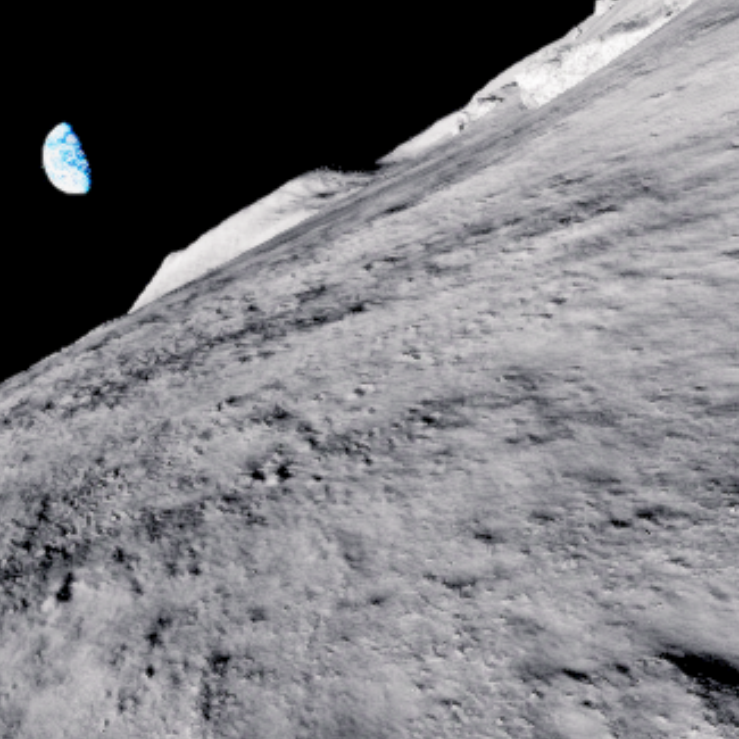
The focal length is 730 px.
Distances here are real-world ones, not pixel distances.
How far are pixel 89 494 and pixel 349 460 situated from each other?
32.8ft

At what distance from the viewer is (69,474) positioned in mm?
24661

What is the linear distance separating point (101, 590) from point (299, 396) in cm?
819

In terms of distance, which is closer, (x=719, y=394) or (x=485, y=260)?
(x=719, y=394)

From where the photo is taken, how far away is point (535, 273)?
70.9 feet

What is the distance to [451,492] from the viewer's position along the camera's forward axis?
13.1 m

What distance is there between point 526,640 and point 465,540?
257 cm

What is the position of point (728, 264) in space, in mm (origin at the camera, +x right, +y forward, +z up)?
(7630, 16658, 2132)

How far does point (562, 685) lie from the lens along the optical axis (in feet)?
27.7

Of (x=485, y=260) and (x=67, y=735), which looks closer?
(x=67, y=735)

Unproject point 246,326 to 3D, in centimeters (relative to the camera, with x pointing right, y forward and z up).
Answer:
(-599, 3471, 191)

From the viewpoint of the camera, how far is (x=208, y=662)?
11.3m

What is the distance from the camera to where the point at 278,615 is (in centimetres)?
1177

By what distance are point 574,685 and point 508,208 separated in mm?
24009

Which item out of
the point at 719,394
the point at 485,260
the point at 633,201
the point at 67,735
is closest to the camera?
the point at 67,735

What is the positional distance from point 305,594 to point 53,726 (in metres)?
4.78

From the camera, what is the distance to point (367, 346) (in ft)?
74.4

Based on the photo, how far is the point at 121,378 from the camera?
126 feet

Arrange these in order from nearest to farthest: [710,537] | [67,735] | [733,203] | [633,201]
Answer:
1. [710,537]
2. [67,735]
3. [733,203]
4. [633,201]

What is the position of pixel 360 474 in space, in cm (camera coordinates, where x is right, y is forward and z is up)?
(-24, 1519, -226)

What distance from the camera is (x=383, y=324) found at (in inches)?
947

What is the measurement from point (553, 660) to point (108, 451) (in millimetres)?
20082

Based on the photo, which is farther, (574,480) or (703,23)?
(703,23)
